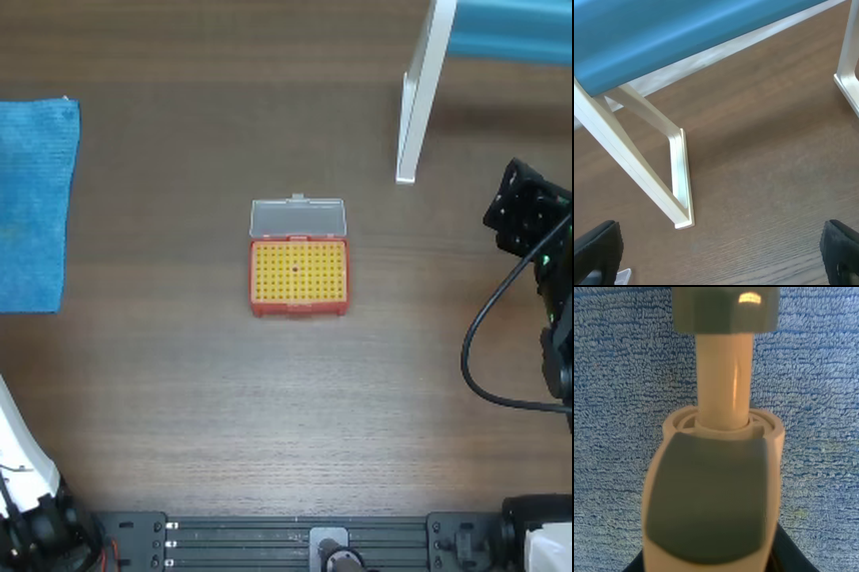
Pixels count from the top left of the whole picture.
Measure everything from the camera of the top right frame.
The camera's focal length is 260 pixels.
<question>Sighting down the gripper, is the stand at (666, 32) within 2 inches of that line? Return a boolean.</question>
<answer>False</answer>
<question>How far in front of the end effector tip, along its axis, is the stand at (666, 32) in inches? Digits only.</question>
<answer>5.5</answer>
